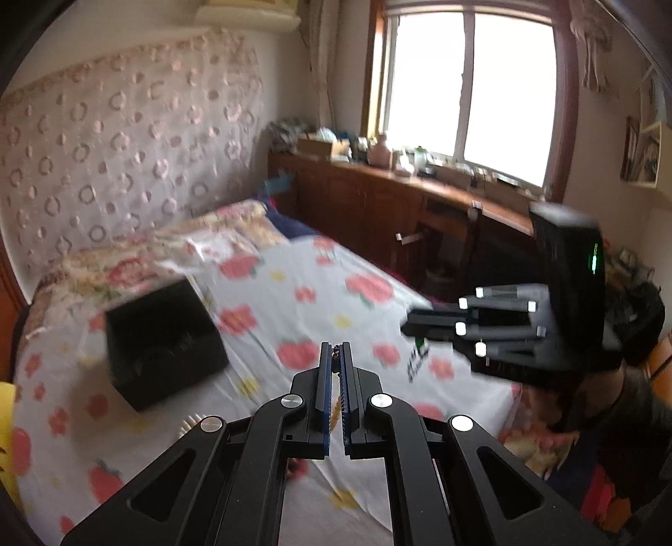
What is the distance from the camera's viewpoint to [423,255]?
1282 mm

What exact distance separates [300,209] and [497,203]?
57.35 inches

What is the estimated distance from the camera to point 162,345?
0.27 meters

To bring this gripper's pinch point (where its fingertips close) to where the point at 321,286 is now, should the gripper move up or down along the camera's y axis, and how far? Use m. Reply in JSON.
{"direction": "up", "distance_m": 0.033}

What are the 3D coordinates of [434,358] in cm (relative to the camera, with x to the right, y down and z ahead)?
(12.4, 9.1, 29.8)

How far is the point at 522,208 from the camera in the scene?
112.4cm

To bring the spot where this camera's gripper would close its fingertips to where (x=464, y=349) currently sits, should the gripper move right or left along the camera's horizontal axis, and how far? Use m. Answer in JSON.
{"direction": "right", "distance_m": 0.087}

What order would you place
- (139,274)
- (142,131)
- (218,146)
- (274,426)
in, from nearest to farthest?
(274,426) < (139,274) < (142,131) < (218,146)

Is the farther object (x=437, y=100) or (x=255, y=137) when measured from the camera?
(x=255, y=137)

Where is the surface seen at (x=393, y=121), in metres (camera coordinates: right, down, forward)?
(0.458, -1.292, 1.701)

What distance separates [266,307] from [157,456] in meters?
0.24

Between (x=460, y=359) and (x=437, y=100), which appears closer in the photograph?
(x=460, y=359)

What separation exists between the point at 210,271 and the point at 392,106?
1969mm

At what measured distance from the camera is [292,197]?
192.6 cm

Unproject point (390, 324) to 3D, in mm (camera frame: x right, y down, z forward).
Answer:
(75, 52, 346)

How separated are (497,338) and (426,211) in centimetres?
125.3

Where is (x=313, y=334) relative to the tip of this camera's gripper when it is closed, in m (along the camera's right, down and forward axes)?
(-0.027, 0.027, 0.188)

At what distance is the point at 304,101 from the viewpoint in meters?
1.96

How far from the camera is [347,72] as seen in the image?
1.59 metres

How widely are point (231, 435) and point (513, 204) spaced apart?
1603mm

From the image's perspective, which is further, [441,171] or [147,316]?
[441,171]

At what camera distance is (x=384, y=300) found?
38.8 centimetres

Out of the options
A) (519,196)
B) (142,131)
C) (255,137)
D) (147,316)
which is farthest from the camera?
(255,137)

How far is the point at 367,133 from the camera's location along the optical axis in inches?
69.69

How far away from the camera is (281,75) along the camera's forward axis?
170.0 centimetres

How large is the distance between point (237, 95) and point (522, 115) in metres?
2.08

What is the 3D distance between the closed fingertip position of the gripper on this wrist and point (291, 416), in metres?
0.06
